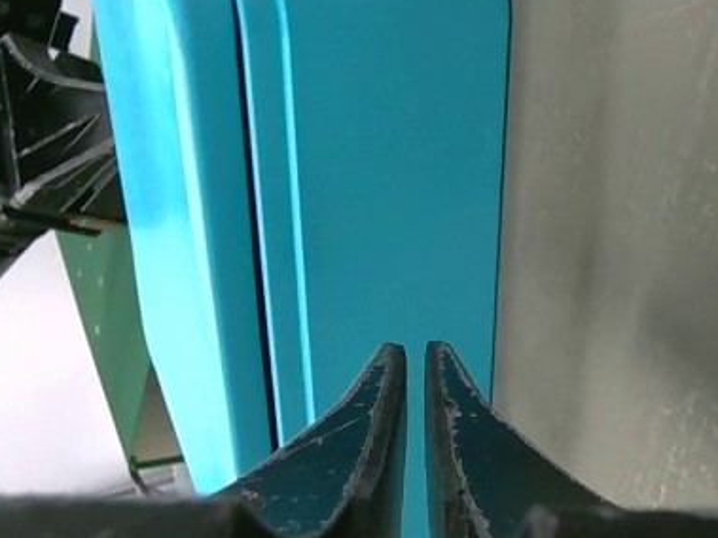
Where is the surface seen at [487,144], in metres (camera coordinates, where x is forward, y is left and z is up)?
(0.168, -0.030, 0.028)

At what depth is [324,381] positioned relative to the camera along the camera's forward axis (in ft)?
0.557

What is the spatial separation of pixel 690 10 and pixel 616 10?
17 millimetres

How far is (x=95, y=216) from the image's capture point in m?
0.381

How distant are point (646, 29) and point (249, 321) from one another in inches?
3.95

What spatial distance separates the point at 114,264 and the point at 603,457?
1.383 feet

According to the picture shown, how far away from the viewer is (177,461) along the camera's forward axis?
19.68 inches

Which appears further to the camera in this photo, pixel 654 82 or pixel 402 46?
pixel 402 46

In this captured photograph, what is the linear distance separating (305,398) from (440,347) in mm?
45

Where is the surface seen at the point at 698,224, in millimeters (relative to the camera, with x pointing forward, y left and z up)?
(124, -59, 8)

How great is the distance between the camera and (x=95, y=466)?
88.8 cm

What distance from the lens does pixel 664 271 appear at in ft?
0.440

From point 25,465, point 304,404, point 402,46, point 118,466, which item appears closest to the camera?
point 402,46

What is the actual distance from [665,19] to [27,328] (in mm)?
752

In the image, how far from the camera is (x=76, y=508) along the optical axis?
35mm

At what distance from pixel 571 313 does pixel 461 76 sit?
0.189 feet

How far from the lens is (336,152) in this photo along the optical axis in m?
0.151

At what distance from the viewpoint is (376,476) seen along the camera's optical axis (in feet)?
0.276

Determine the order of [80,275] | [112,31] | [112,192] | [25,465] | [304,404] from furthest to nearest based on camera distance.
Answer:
[25,465]
[80,275]
[112,192]
[112,31]
[304,404]

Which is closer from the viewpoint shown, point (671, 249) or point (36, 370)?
point (671, 249)

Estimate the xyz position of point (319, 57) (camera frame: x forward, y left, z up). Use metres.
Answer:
(0.142, 0.007, 0.040)

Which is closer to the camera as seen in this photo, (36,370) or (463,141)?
(463,141)

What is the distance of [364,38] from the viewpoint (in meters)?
0.146
